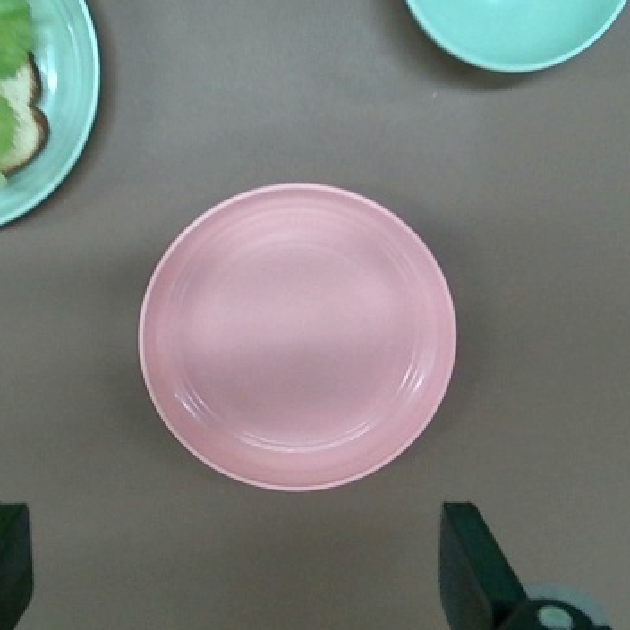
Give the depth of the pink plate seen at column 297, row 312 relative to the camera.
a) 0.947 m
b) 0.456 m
b
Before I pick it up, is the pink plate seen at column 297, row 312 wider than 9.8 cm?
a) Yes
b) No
a
